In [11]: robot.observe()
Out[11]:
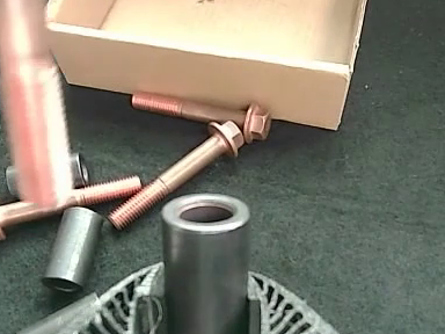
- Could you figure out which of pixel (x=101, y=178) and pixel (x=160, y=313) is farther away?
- pixel (x=101, y=178)
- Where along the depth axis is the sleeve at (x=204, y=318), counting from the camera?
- 114 millimeters
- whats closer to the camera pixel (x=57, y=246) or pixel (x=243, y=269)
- pixel (x=243, y=269)
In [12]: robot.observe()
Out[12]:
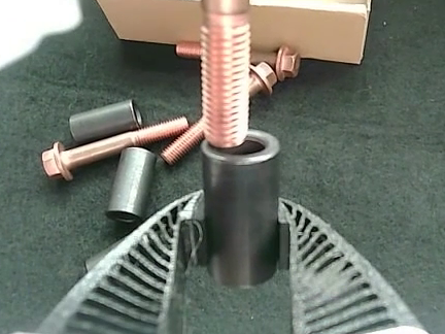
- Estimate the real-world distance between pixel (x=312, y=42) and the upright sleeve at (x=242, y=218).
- 172 millimeters
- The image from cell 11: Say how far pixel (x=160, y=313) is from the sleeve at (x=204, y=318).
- 11 millimeters
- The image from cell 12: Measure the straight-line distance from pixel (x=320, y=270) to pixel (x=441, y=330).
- 119 millimeters
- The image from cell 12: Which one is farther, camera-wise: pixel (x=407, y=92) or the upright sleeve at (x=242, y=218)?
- pixel (x=407, y=92)
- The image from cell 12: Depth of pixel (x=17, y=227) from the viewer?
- 246 millimeters
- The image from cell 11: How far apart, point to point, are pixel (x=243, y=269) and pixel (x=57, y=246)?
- 134 millimeters
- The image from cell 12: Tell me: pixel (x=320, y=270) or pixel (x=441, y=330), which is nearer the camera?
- pixel (x=320, y=270)
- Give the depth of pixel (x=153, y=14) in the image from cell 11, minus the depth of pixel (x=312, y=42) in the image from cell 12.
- 80 millimeters
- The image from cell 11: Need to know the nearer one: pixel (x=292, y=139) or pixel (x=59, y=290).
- pixel (x=59, y=290)
